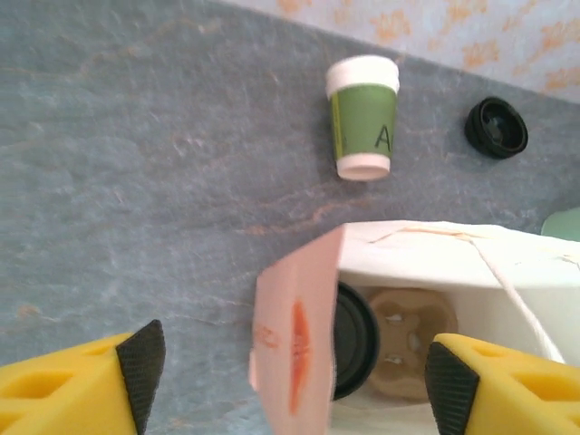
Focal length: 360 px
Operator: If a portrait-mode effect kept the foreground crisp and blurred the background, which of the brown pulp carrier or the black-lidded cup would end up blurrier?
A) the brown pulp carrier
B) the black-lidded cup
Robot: A
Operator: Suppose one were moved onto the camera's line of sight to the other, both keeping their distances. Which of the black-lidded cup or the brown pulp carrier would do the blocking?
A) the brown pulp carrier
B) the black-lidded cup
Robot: B
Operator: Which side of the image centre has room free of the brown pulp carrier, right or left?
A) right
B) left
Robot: B
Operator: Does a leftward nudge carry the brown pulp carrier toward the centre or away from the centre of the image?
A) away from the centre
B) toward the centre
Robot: B
